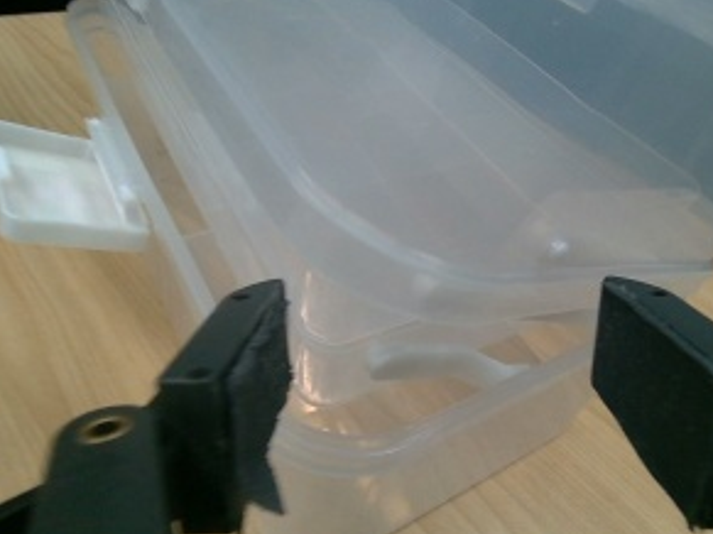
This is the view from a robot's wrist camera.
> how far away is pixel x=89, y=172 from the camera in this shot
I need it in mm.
233 mm
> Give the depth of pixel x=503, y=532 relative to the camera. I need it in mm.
227 mm
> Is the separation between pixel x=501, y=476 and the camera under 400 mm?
yes
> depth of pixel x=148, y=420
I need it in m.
0.067 m
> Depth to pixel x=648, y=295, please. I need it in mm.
86 mm
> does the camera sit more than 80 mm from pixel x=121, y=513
no
